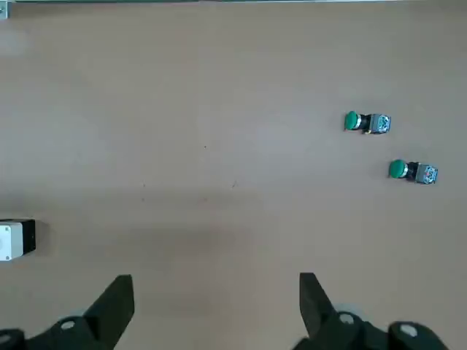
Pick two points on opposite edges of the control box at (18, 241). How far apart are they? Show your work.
Actual size ≈ 7.6 cm
Edge pixels: (18, 219), (18, 257)
Apparent size = 257 - 219 = 38 px
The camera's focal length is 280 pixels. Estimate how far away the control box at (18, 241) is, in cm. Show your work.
Depth = focal length × actual size / apparent size = 280 × 7.6 / 38 = 56.0 cm
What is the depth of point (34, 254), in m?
0.624
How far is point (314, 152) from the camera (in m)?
0.577
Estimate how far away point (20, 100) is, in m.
0.605
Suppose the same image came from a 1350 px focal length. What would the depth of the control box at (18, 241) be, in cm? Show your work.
Depth = focal length × actual size / apparent size = 1350 × 7.6 / 38 = 270.0 cm
